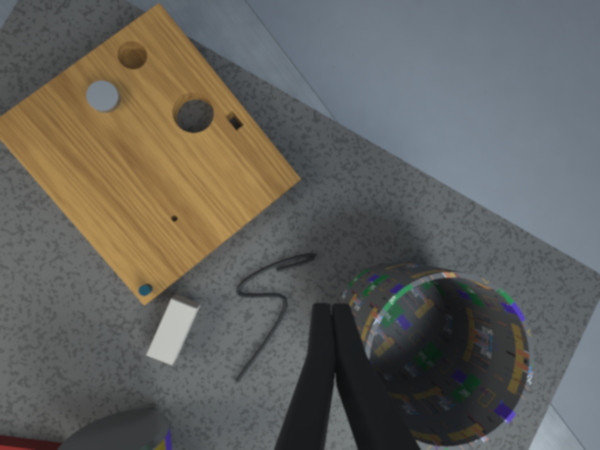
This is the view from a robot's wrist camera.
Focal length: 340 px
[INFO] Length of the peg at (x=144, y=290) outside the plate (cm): 0.8 cm
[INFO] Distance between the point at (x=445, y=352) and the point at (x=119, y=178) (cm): 34.8 cm
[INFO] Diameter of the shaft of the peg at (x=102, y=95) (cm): 2.6 cm
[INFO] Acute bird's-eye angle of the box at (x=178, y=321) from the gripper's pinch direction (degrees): 68 degrees
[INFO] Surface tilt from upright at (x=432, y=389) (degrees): 3 degrees
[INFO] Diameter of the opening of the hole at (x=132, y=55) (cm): 2.5 cm
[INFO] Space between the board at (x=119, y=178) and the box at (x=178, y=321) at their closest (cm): 1.0 cm
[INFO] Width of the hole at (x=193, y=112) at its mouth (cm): 3.7 cm
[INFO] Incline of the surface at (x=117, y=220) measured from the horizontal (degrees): 0 degrees
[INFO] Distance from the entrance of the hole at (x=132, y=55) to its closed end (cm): 1.4 cm
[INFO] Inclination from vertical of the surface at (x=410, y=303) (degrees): 90 degrees
